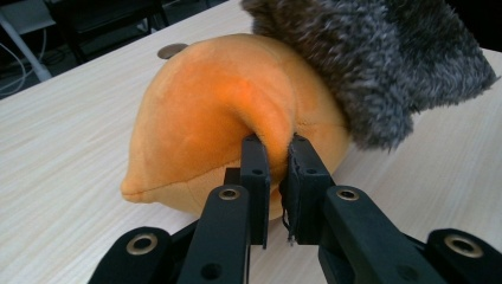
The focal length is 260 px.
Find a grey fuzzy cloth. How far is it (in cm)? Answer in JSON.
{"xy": [391, 50], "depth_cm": 12.1}
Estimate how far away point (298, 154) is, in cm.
9.0
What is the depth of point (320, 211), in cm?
7.9
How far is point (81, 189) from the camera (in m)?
0.222
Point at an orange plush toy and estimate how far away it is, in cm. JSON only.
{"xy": [236, 88], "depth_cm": 9.8}
